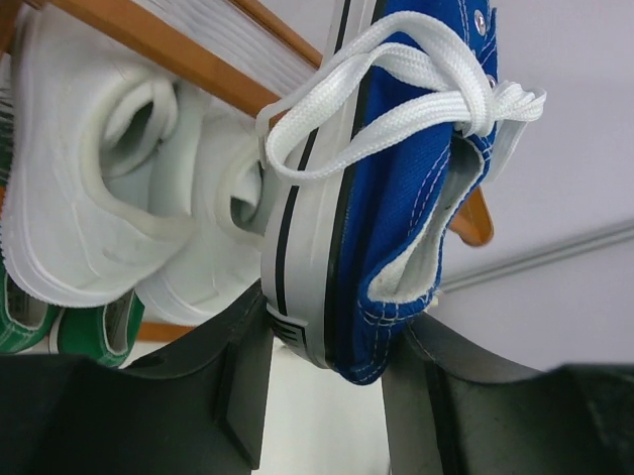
[request] Work out how far point [240, 234] is from the camera's viewpoint.
1) 32.7 centimeters
2) 22.4 centimeters
[reply] 2
[request] So how far away from us is the blue shoe @ [408, 175] in this picture?
1) 10.5 centimeters
2) 5.5 centimeters
[reply] 1
[request] Estimate depth: point [521, 108].
1) 21.2 centimeters
2) 13.6 centimeters
[reply] 2
[request] Estimate how far from the lens point [492, 60] is.
1) 13.2 centimeters
2) 6.5 centimeters
[reply] 1
[request] How far does point [66, 132] sit from the blue shoe @ [408, 175]?
1) 9.9 centimeters
2) 17.8 centimeters
[reply] 2
[request] in the picture how much farther away point [578, 261] is than point [66, 132]
1) 63.9 centimeters
2) 39.0 centimeters
[reply] 1
